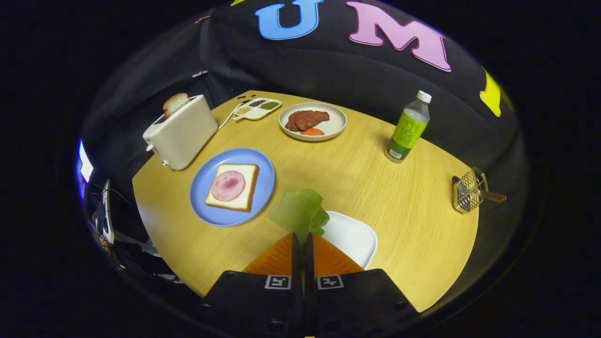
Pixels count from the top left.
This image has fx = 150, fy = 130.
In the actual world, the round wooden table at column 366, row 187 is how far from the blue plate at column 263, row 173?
~22.3 centimetres.
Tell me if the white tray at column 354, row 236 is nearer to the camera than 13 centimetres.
No.
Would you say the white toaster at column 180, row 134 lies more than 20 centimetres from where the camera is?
Yes.
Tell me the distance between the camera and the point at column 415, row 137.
~25.7 centimetres.
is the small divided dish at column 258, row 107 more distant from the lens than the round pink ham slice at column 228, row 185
Yes.
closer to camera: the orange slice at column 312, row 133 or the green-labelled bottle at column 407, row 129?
The green-labelled bottle.
